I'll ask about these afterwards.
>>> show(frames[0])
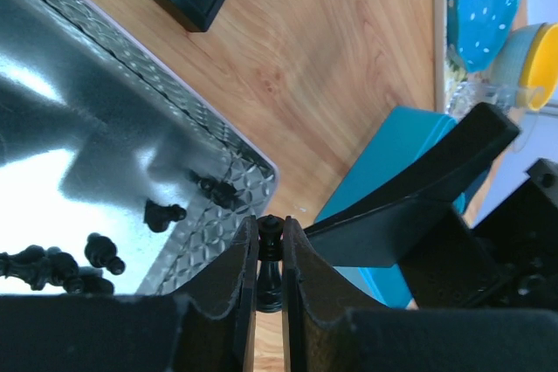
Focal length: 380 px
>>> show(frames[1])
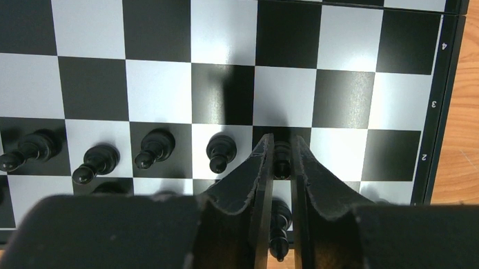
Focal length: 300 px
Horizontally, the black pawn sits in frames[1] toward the left.
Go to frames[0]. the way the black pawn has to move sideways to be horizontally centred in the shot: right.
